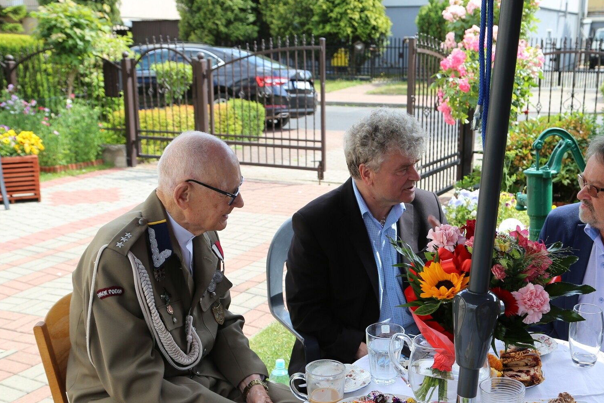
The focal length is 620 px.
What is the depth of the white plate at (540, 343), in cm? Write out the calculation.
Endpoints: (496, 345), (557, 344)
True span ≈ 22.5 cm
Span in pixels = √((557 − 496)² + (345 − 344)²) = 61 px
Depth = focal length × true span / span in pixels = 620 × 22.5 / 61 = 228.7 cm
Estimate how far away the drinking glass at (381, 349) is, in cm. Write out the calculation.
Endpoints: (386, 321), (376, 383)
True span ≈ 19.9 cm
Span in pixels = √((386 − 376)² + (383 − 321)²) = 63 px
Depth = focal length × true span / span in pixels = 620 × 19.9 / 63 = 195.8 cm
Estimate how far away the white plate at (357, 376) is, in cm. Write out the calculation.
Endpoints: (353, 363), (353, 391)
True span ≈ 9.1 cm
Span in pixels = 391 − 363 = 28 px
Depth = focal length × true span / span in pixels = 620 × 9.1 / 28 = 201.5 cm
